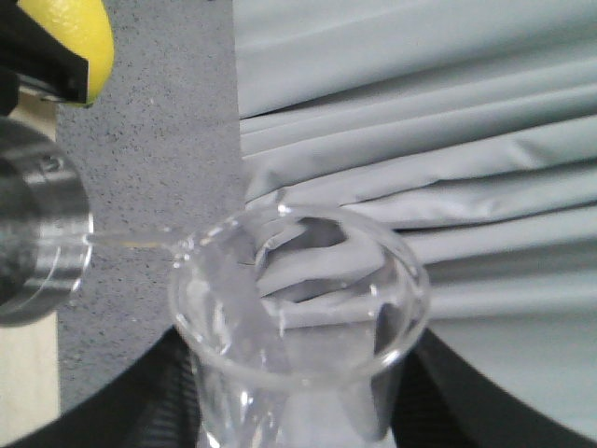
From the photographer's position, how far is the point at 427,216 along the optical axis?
51.2 centimetres

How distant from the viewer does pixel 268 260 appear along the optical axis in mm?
130

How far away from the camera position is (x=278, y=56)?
62.8 cm

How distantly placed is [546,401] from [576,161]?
0.862 feet

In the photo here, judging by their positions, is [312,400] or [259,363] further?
[259,363]

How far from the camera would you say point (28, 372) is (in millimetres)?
263

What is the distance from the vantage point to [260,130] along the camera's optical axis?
0.62 metres

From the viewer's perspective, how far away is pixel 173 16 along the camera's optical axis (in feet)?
1.65

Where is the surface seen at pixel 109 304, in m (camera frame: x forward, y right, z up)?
(0.356, -0.149, -0.070)

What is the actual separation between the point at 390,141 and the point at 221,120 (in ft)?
0.70

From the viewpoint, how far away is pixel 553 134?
494 millimetres

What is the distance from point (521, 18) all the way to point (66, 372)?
574 millimetres

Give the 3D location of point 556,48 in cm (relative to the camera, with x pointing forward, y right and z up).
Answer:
(53.1, 29.3, 19.1)

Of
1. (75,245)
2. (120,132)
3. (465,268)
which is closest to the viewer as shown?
(75,245)

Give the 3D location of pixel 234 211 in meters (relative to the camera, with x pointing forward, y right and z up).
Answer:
(0.580, -0.086, 0.004)

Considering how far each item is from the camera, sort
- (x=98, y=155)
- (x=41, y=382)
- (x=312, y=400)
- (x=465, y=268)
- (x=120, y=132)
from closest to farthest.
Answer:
(x=312, y=400) → (x=41, y=382) → (x=98, y=155) → (x=120, y=132) → (x=465, y=268)

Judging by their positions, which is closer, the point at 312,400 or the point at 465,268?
the point at 312,400

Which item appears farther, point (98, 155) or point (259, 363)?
point (98, 155)

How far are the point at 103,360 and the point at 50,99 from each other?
0.730ft

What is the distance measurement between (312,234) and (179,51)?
1.455 ft

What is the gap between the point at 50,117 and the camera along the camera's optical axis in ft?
0.99

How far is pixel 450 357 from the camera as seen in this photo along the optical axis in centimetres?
9.0

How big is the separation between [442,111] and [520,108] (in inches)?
3.19
